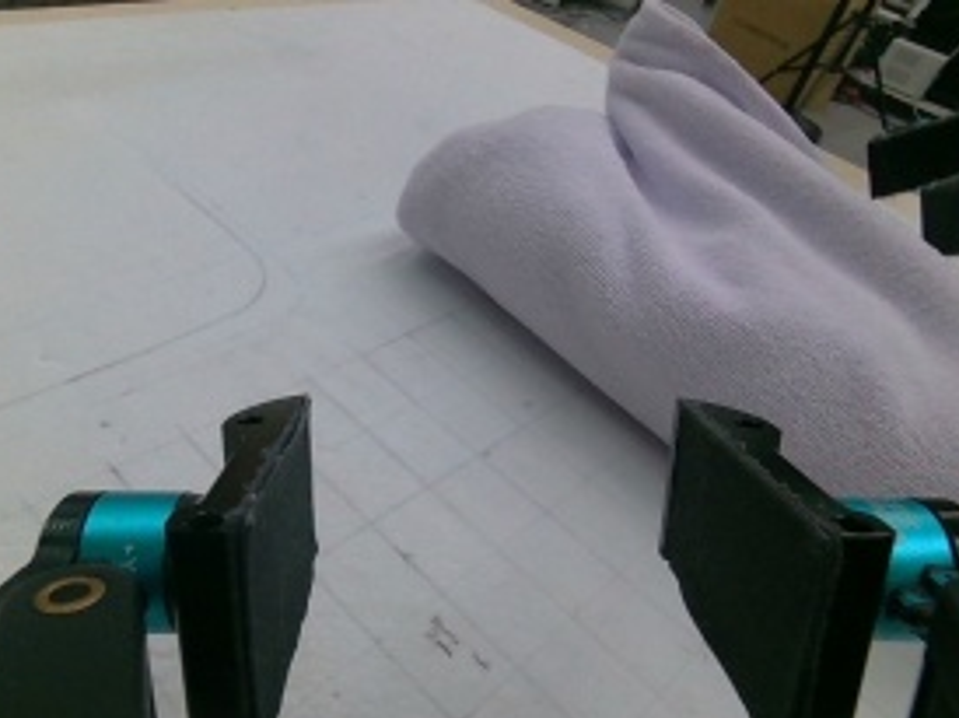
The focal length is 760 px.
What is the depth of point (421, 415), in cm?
21.1
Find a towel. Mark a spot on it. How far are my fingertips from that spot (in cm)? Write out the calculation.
Where the fingertips would meet: at (482, 470), depth: about 11.4 cm
Towel: at (649, 222), depth: about 22.1 cm
Forward = object depth - fingertip depth = 22.1 - 11.4 = 10.7 cm
Right of the fingertips: about 5.8 cm
Down from the fingertips: about -6.5 cm
Total distance = sqrt(forward^2 + right^2 + down^2) = sqrt(10.7^2 + 5.8^2 + (-6.5)^2) = 13.8 cm
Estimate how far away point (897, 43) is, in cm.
280.3
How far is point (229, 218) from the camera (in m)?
0.26
